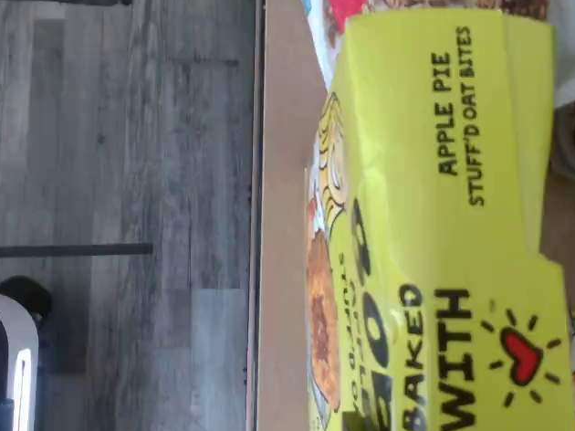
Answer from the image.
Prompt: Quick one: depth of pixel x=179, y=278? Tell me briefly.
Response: Its depth is about 96.2 centimetres.

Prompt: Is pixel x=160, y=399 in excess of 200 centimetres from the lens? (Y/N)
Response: N

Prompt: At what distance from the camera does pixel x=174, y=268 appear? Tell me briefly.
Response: It's 96.4 centimetres away.

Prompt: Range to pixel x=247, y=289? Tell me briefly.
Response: Looks like 97.0 centimetres.

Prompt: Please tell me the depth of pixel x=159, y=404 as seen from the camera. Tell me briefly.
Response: 92.7 centimetres from the camera.

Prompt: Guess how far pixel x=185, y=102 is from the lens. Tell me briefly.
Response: About 101.2 centimetres from the camera.

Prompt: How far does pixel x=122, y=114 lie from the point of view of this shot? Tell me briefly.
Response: Close to 100.0 centimetres.

